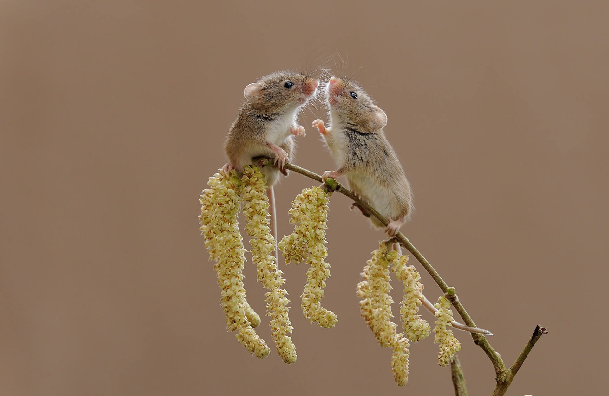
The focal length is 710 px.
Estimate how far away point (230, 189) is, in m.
0.221
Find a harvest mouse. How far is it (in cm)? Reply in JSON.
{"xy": [369, 160], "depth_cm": 24.2}
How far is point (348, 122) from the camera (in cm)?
24.8
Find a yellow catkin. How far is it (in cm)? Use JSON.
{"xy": [266, 261], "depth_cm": 21.7}
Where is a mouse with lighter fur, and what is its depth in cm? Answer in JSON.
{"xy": [269, 126], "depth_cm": 24.1}
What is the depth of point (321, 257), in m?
0.216
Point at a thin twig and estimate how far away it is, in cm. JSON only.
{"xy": [424, 262], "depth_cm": 21.9}
